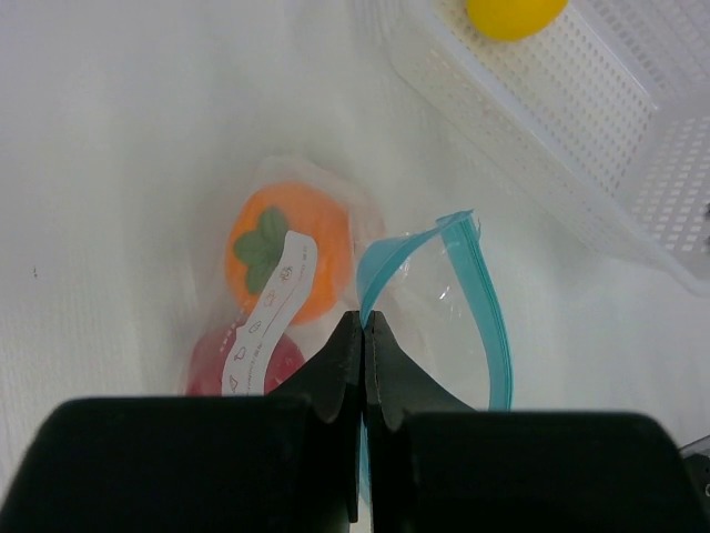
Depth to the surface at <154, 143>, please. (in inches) approximately 11.3 inches
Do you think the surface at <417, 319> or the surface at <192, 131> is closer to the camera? the surface at <192, 131>
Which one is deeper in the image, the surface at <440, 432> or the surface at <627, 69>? the surface at <627, 69>
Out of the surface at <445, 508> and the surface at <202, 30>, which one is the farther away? the surface at <202, 30>
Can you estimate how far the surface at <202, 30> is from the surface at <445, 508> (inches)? approximately 13.6 inches
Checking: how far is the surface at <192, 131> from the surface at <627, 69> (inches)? approximately 17.1 inches
